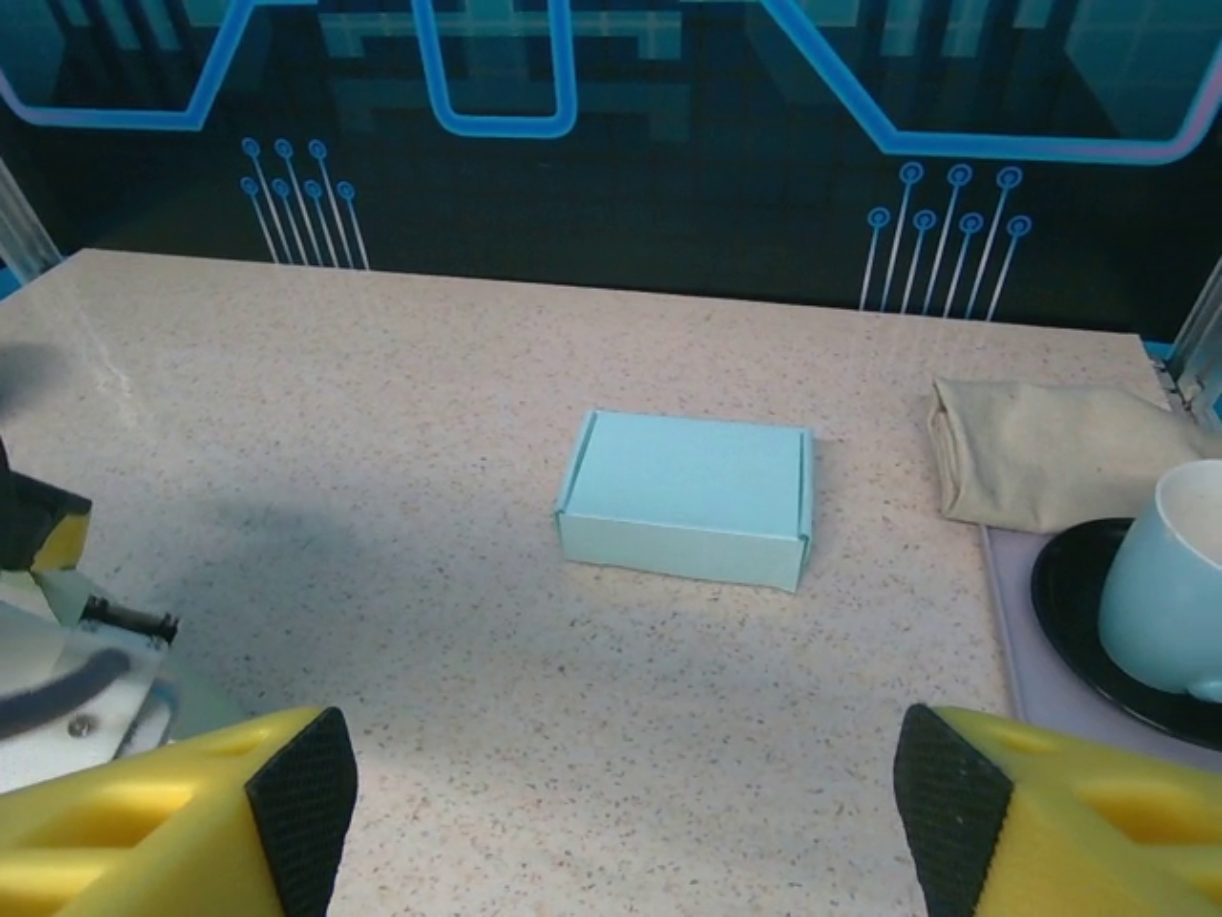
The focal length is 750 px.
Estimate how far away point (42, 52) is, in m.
0.71
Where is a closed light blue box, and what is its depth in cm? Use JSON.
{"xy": [688, 497], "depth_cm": 46.2}
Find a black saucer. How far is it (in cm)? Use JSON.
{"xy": [1079, 612], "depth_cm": 41.9}
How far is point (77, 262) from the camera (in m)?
0.83
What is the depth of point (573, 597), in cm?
46.5
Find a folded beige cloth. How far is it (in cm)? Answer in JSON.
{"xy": [1051, 449], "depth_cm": 48.1}
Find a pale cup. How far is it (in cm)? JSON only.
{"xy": [1175, 574], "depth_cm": 33.7}
